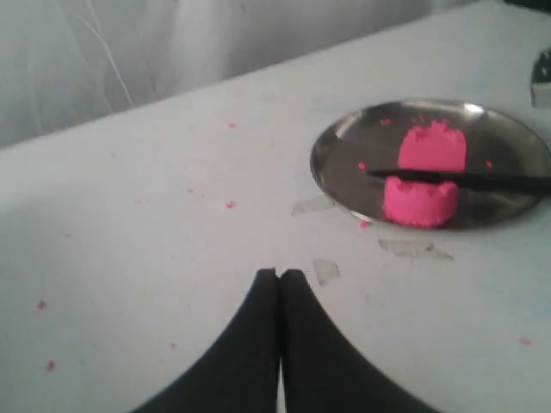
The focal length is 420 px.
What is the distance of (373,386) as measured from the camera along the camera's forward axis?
0.065 metres

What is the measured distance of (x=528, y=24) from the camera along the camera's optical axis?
0.778 meters

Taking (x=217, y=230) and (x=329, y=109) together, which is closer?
(x=217, y=230)

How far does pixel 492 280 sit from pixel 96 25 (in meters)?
0.660

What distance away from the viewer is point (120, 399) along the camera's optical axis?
31.7 cm

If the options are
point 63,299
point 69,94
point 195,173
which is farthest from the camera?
point 69,94

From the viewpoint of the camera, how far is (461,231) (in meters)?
0.404

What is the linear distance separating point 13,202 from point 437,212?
497 mm

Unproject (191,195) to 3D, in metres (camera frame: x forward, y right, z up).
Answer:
(0.501, -0.098, -0.010)

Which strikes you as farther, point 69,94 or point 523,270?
point 69,94

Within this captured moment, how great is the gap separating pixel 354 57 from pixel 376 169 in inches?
13.91

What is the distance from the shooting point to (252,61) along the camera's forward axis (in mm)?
827

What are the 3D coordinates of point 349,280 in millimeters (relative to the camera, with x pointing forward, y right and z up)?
(382, 68, -84)

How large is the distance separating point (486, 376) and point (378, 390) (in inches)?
11.38

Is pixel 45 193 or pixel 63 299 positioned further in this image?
pixel 45 193

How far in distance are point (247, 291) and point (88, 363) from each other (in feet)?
0.457

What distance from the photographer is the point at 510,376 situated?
0.298 metres

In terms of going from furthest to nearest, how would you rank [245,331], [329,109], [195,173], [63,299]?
[329,109] → [195,173] → [63,299] → [245,331]

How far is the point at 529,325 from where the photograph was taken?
1.063 feet

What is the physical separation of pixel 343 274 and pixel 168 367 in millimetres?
167

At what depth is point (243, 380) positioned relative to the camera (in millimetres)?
67

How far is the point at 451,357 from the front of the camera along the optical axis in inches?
12.36

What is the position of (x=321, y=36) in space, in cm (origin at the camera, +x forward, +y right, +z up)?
(86.9, 9.7, 30.8)
